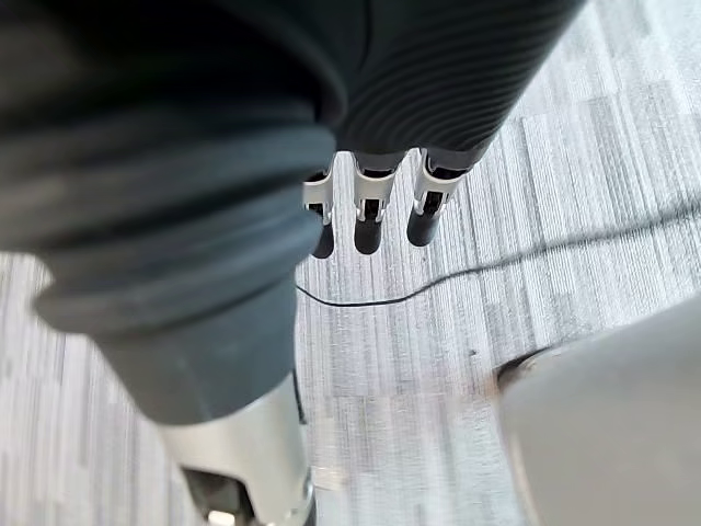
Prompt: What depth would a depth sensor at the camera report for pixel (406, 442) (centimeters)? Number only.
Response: 58.1

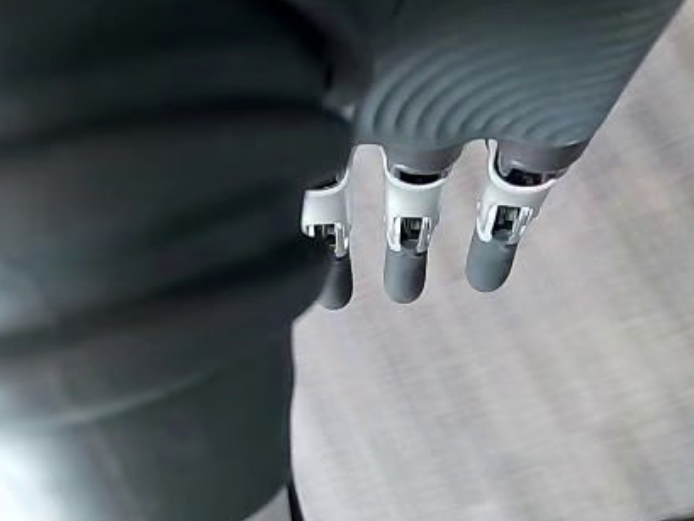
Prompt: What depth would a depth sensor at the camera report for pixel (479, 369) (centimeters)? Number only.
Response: 57.8

